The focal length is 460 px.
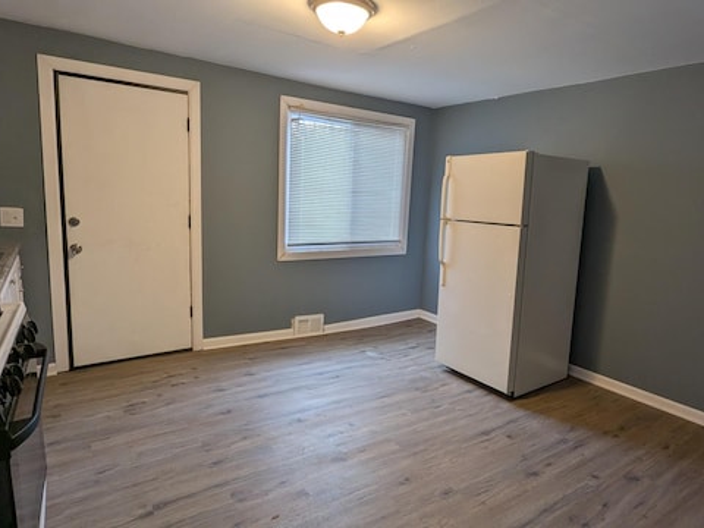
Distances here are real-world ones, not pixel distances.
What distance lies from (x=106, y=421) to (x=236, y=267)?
153 centimetres

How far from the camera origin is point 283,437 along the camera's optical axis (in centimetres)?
255

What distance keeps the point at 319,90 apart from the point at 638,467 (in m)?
3.53

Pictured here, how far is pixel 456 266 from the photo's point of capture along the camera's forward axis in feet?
11.1

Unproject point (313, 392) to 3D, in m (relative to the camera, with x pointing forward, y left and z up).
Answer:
(3.12, 0.25, -0.86)

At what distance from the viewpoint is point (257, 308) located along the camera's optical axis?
402 centimetres

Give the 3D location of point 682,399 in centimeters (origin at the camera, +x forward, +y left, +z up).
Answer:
(290, -215, -88)

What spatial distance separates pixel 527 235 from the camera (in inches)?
117

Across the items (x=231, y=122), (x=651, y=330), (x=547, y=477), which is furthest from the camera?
(x=231, y=122)

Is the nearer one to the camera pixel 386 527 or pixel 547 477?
pixel 386 527

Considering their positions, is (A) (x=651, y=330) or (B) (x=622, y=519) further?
(A) (x=651, y=330)

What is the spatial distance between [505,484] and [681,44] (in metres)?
2.51

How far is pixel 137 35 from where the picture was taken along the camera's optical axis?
9.79 ft

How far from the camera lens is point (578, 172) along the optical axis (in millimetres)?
3163

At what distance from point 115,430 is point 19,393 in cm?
144

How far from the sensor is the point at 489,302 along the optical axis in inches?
124

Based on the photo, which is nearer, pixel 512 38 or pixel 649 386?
pixel 512 38

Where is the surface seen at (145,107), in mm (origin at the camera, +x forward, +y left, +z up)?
(3320, 1435, 1093)

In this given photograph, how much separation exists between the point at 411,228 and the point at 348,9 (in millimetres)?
2876

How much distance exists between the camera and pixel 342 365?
3600 millimetres

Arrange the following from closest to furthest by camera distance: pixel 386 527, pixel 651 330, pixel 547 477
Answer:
pixel 386 527
pixel 547 477
pixel 651 330

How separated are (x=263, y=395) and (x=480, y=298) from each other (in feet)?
5.29

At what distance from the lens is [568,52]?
8.83ft
